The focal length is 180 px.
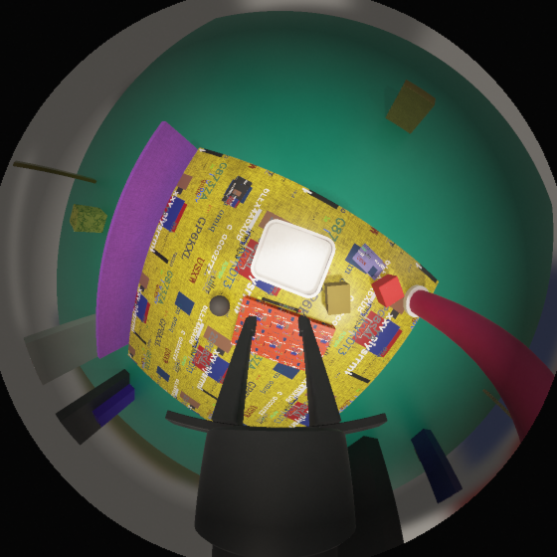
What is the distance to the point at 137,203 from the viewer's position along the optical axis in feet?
1.393

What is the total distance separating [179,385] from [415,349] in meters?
1.587

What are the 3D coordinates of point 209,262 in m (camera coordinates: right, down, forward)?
(-0.194, -0.046, 0.486)

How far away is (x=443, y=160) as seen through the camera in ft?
2.843

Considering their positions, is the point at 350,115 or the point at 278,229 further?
the point at 350,115

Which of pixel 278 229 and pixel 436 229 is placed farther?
pixel 436 229

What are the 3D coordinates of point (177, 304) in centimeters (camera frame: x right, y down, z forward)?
(-32.3, 8.4, 51.9)

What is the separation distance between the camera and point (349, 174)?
1034 millimetres

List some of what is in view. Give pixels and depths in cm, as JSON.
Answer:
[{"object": "cube", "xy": [388, 289], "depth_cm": 37.4}, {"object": "block", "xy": [337, 297], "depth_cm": 39.4}, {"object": "tray", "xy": [292, 258], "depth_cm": 45.0}, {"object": "card", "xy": [369, 262], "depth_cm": 42.6}, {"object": "box", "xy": [279, 332], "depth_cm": 45.2}, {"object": "pen", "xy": [278, 303], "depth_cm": 46.4}]

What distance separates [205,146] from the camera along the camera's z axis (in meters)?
1.142

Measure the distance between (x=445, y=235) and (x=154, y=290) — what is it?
180.7 cm

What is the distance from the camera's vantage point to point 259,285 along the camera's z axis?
47.4cm

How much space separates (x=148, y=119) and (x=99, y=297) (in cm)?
230.9

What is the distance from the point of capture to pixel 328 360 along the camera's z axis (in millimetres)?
471

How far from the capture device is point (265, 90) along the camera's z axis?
3.295ft

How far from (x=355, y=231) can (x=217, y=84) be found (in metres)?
2.173

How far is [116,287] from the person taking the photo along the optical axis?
0.494 m

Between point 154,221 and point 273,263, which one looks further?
point 154,221
